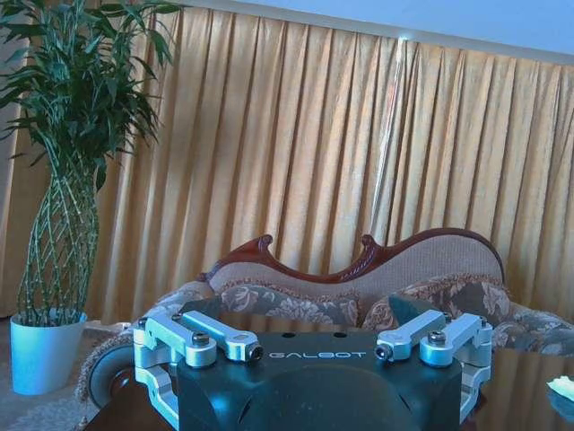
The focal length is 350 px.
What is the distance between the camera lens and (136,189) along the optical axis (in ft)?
8.086

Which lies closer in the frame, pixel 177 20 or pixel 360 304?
pixel 360 304

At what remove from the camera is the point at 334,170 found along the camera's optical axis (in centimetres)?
249.2

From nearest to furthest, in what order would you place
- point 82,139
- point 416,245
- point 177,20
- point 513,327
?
point 513,327
point 82,139
point 416,245
point 177,20

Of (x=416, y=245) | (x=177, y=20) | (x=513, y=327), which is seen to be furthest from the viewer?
(x=177, y=20)

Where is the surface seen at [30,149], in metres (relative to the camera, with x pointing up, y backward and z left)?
(0.477, -2.351, 1.734)

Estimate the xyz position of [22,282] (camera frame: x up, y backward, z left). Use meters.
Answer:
(-0.301, -1.698, 1.291)

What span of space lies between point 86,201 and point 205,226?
849 mm

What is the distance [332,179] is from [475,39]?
1268 millimetres

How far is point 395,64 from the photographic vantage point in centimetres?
247.9

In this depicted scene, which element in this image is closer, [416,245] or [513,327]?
[513,327]

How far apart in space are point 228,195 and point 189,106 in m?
0.672

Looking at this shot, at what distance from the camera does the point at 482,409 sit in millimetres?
497

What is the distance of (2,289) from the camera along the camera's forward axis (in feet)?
7.925

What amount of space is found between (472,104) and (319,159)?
118.8cm

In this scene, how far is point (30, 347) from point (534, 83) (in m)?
3.525

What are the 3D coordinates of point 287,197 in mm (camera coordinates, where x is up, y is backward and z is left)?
(164, -2491, 9)

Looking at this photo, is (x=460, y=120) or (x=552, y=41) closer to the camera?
(x=552, y=41)

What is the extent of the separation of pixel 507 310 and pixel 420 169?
117.3 cm

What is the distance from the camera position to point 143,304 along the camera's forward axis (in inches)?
96.80

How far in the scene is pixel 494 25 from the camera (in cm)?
203.6

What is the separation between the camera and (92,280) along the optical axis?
7.939 feet

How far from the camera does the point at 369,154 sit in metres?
2.486
